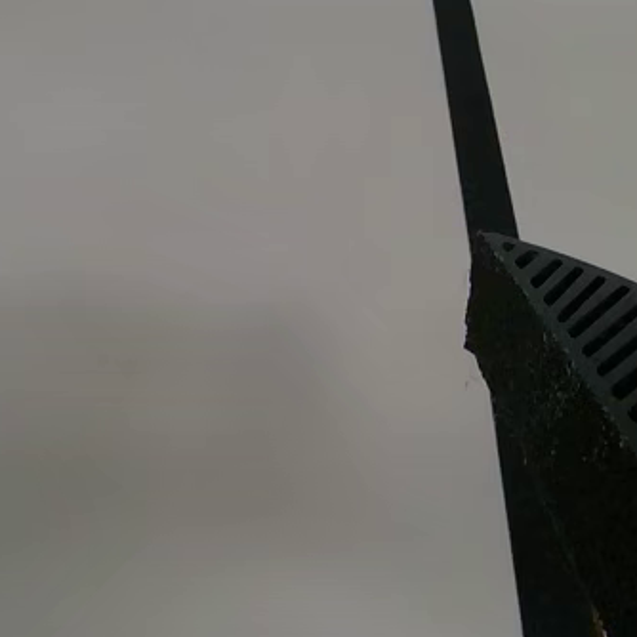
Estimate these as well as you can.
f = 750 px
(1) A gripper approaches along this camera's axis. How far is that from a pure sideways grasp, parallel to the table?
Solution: 55 deg.
